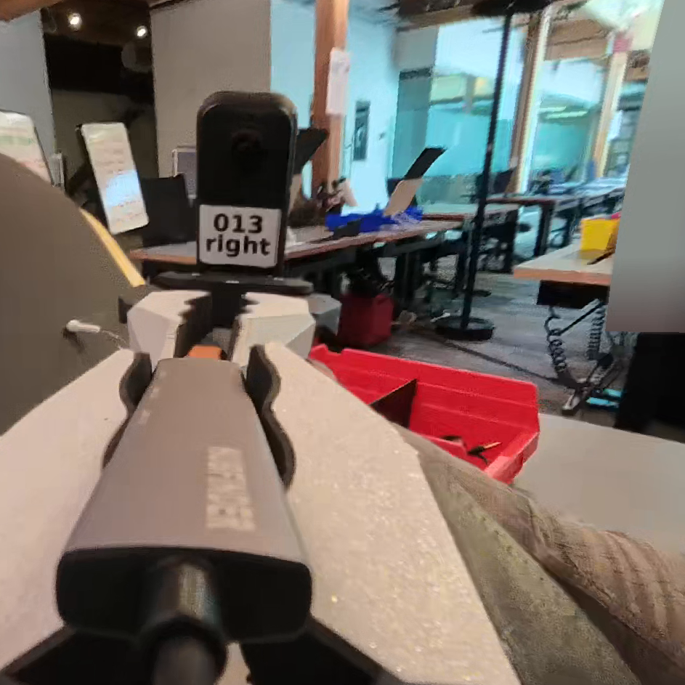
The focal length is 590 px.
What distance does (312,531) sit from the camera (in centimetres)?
7.9

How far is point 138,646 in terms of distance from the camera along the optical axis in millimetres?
48

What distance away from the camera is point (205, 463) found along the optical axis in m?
0.072

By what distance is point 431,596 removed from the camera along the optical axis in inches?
2.89

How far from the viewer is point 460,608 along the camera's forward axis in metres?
0.073

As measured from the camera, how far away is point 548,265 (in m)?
2.074

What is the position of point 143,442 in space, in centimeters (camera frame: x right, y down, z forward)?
(-2.8, 1.4, 7.6)

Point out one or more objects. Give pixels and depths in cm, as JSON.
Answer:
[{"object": "red bin", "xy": [447, 412], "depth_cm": 78.0}, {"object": "dark grey usb-c hub", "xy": [183, 472], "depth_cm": 6.9}]

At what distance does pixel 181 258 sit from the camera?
8.871 ft

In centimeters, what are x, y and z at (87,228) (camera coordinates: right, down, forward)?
(-25.2, -11.1, 54.4)

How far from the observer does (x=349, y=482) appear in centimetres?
9.0
